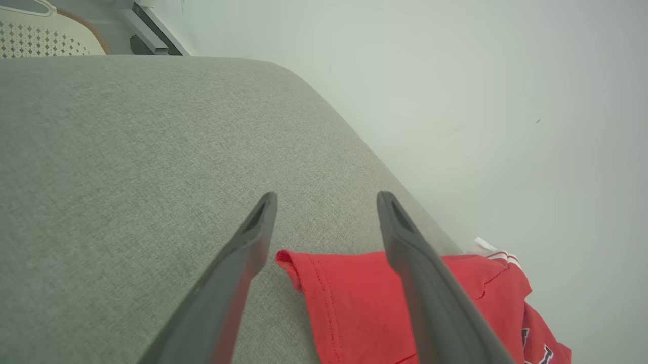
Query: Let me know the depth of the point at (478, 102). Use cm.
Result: 50.2 cm
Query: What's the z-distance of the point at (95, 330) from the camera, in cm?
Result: 12.3 cm
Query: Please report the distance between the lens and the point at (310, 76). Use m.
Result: 0.617 m
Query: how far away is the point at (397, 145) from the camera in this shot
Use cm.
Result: 59.8 cm
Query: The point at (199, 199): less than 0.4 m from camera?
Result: Yes
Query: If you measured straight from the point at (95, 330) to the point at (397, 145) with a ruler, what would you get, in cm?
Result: 59.2 cm
